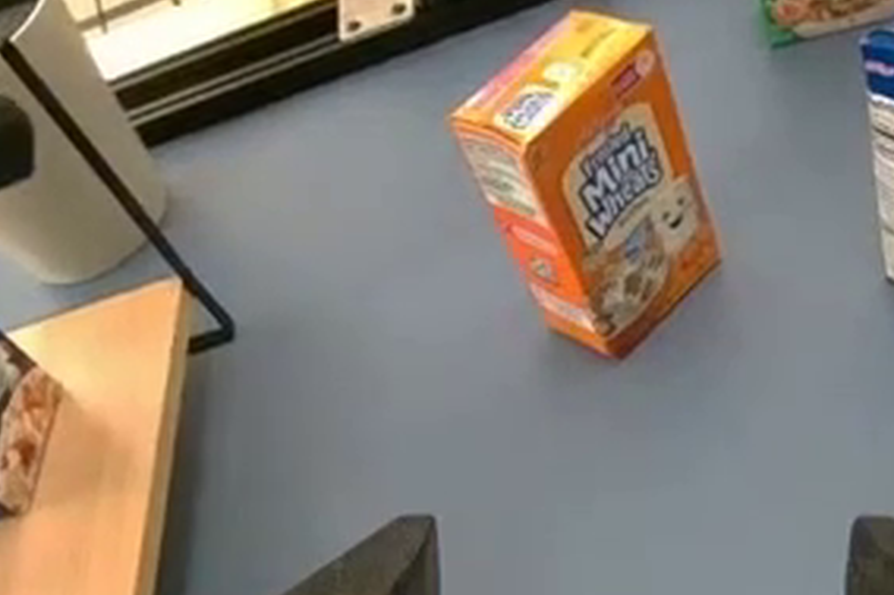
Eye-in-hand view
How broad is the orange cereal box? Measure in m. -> 0.079 m
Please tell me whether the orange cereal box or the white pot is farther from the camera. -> the white pot
